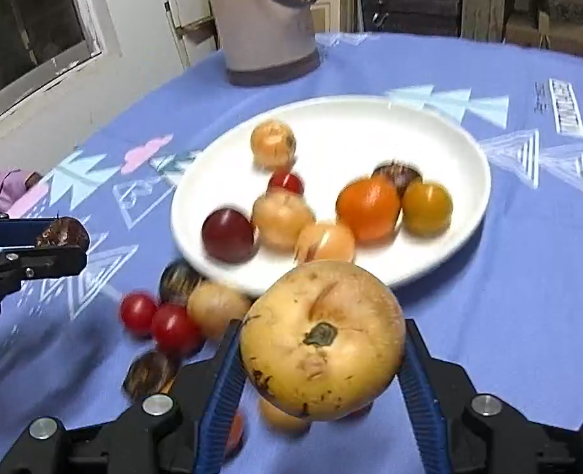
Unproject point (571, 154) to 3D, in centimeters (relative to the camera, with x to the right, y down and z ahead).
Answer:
(28.3, -8.4, 32.3)

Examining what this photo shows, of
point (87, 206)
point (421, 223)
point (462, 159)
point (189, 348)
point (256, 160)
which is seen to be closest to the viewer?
point (189, 348)

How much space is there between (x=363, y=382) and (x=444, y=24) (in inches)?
59.25

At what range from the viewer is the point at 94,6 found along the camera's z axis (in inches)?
47.51

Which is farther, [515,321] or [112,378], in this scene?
[112,378]

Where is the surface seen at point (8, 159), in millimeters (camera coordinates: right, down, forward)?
(-977, -258, 1084)

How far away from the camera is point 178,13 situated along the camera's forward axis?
146.3 centimetres

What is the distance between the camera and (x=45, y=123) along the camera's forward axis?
3.871 feet

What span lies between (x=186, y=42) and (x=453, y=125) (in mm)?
1571

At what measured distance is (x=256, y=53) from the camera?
21.67 inches

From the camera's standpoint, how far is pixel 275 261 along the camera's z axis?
0.284m

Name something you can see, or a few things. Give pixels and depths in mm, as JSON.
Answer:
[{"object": "yellow round fruit", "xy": [322, 338], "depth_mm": 94}]

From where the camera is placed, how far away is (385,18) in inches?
52.15

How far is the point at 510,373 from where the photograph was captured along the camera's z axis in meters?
0.191

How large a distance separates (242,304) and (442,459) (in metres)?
0.171

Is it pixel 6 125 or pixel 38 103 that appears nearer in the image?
pixel 6 125

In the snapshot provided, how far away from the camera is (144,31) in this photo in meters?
1.378

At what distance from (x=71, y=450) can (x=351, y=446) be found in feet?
0.507
